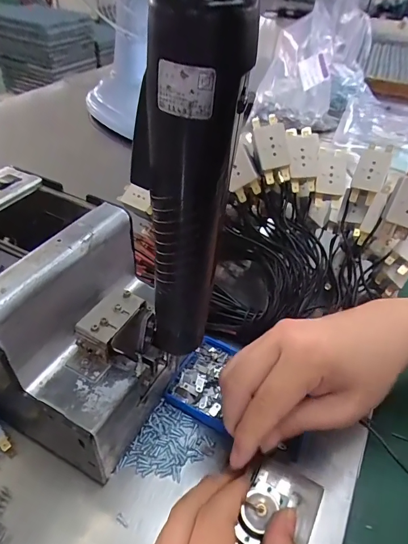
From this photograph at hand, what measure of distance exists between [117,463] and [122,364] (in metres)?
0.084

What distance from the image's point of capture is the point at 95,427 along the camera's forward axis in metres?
0.212

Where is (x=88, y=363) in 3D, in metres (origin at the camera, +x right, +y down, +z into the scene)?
(-0.075, 0.060, 0.240)

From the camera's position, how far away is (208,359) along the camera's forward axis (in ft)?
1.100

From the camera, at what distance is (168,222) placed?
0.188 m

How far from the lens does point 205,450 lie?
0.284 m

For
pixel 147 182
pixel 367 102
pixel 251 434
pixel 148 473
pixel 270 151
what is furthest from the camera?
pixel 367 102

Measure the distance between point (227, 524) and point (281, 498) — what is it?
5.2 centimetres

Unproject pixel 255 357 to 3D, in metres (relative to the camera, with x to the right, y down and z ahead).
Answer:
(0.032, 0.055, 0.238)

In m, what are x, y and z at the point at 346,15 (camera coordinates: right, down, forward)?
(0.301, -0.541, 0.818)

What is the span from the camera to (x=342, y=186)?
355 mm

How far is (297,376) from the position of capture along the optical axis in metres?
0.219

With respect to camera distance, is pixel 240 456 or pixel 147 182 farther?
pixel 240 456

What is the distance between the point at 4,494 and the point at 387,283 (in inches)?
14.71

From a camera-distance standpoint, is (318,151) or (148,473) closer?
(148,473)

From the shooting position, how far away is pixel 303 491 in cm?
24.3

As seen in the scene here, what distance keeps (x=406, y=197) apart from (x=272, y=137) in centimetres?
11.8

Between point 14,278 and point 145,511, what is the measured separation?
0.607 feet

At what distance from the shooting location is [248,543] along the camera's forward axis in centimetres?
21.1

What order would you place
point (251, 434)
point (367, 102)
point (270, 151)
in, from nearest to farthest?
point (251, 434) → point (270, 151) → point (367, 102)

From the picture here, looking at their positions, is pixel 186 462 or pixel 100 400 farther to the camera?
pixel 186 462

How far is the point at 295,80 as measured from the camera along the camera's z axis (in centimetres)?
75.2

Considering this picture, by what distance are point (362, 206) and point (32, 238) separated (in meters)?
0.304
